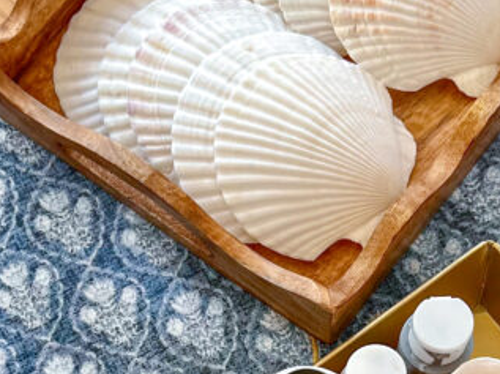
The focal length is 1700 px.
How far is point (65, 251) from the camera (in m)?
0.936
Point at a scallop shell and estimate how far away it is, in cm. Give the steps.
Position in the image: (208, 109)
Edges: (188, 193), (251, 32)
Size in pixels = √((251 − 188)² + (193 − 32)²) = 173 px
True size ≈ 9.3 cm
Distance = focal length × true size ÷ size in pixels = 1700 × 9.3 ÷ 173 = 91.4 cm
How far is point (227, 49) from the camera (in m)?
0.921
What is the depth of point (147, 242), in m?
0.936
